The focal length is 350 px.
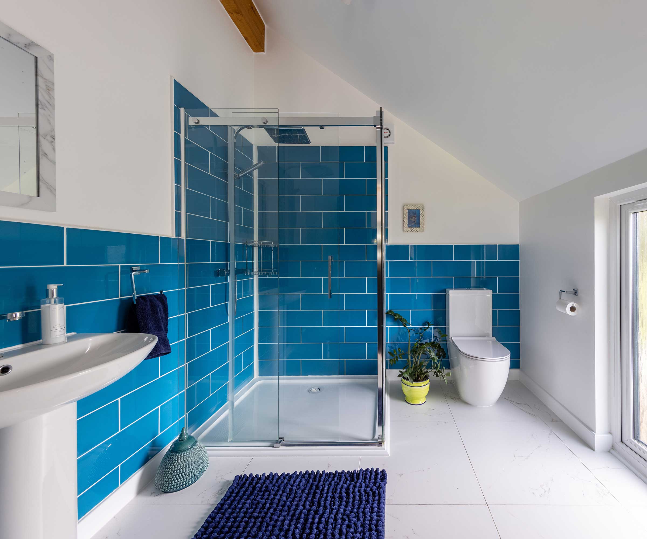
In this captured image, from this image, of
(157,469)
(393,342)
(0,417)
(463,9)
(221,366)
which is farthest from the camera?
(393,342)

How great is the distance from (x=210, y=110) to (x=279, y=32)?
1527mm

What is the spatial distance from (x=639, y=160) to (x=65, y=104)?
2.37 metres

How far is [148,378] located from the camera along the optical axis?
170cm

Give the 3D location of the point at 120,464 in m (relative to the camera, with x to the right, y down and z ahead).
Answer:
(-0.88, 0.84, 1.52)

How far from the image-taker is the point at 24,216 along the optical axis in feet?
3.56

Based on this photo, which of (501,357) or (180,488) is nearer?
(180,488)

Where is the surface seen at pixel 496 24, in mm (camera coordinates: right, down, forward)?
(687, -972, 1393)

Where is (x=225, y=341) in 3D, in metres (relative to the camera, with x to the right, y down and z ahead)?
(-0.59, 0.43, 2.12)

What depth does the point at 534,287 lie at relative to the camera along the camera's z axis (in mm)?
2736

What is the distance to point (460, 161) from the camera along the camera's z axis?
117 inches

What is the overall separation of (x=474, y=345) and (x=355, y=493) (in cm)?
152

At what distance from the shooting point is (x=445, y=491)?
167cm

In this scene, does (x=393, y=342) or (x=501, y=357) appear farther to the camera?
(x=393, y=342)

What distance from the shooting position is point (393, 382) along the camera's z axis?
10.2ft

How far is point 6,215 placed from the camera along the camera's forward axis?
1.04 m

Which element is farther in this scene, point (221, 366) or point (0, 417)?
point (221, 366)

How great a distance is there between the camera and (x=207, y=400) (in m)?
2.09

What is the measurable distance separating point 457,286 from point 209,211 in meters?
2.15

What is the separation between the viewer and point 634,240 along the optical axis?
1.87 meters

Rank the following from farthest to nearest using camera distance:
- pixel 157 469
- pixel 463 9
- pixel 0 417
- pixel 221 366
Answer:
1. pixel 221 366
2. pixel 157 469
3. pixel 463 9
4. pixel 0 417

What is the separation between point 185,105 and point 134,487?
6.47 feet

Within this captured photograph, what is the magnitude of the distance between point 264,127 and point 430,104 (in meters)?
1.17
